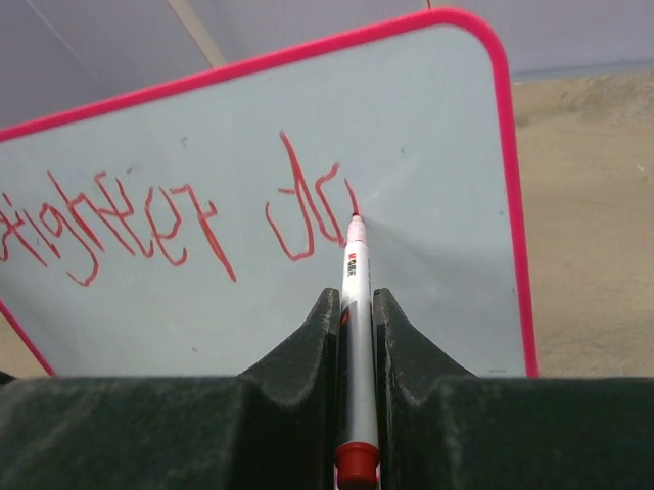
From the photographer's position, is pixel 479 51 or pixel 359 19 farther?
pixel 359 19

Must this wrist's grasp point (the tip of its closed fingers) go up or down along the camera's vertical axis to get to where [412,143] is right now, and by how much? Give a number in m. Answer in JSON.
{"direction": "up", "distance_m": 0.070}

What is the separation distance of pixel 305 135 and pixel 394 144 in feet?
0.130

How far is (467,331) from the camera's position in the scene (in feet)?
0.718

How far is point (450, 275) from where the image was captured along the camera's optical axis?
0.206 m

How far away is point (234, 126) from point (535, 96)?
0.422 meters

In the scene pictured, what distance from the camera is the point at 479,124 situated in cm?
16.9

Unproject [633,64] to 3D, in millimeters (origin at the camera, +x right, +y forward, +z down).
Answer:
(350, 478, -207)

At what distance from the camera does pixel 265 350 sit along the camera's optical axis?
269 millimetres

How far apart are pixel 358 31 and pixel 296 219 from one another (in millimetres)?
89

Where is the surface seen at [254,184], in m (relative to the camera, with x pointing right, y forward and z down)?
(-0.034, 0.214, -0.029)

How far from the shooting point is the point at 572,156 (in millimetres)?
424

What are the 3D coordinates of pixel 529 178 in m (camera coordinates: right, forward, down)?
(0.203, 0.429, -0.067)

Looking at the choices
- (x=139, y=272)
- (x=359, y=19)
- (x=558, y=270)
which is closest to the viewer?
(x=139, y=272)

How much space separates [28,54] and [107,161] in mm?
674

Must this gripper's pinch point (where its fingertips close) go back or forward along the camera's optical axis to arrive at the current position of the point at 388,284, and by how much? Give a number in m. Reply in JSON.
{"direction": "forward", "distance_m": 0.072}

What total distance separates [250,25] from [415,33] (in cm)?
54.2

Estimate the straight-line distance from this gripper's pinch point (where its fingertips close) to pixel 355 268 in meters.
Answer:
0.023

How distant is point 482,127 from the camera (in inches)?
6.66

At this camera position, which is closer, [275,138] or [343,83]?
[343,83]

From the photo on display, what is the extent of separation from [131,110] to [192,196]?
47 millimetres

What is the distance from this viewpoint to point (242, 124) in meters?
0.200

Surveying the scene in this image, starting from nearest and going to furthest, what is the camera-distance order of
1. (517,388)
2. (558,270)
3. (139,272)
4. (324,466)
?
(517,388) < (324,466) < (139,272) < (558,270)

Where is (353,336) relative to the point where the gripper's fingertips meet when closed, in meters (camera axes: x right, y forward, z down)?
(-0.003, -0.028, -0.003)

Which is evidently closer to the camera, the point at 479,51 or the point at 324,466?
the point at 324,466

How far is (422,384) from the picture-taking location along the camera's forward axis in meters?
0.077

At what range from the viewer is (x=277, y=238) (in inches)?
8.90
